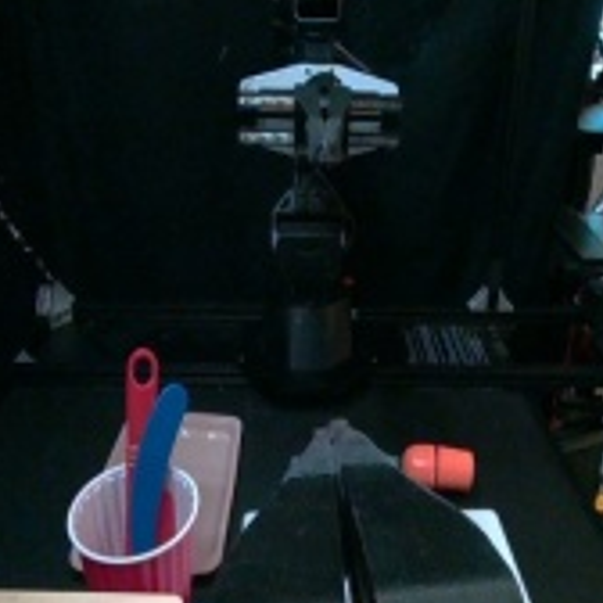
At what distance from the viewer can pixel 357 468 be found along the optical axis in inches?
4.60

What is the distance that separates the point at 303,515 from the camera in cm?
9.7

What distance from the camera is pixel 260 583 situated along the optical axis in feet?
0.255

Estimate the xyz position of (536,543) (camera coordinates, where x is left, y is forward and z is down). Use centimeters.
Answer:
(-20.8, 47.6, 16.0)

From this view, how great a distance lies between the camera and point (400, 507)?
0.318 ft

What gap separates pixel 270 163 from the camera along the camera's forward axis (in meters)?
0.816

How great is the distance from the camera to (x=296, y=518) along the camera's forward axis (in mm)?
96

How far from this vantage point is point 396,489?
4.10 inches

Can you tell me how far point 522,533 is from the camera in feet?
1.595

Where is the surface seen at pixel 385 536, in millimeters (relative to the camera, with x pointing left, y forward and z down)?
(-14, 88, 28)

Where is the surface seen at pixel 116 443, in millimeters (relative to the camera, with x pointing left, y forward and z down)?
(197, 599, 114)

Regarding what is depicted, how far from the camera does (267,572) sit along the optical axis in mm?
80
